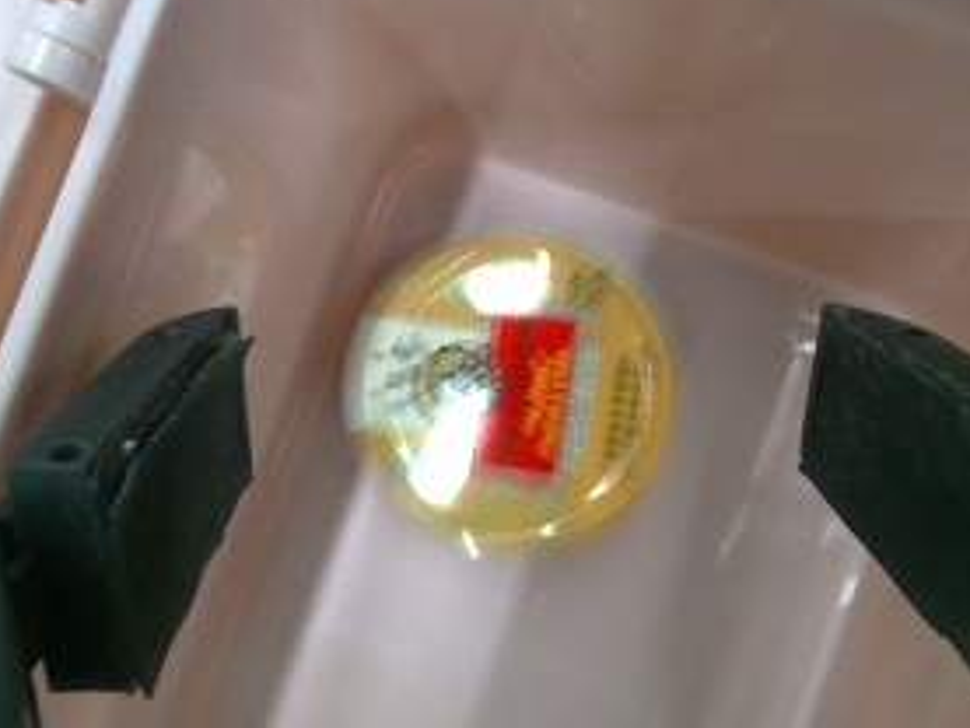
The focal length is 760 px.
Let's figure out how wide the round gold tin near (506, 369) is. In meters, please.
In reality, the round gold tin near (506, 369) is 0.065 meters wide.

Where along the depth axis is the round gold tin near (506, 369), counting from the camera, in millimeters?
The round gold tin near (506, 369) sits 166 millimeters from the camera.

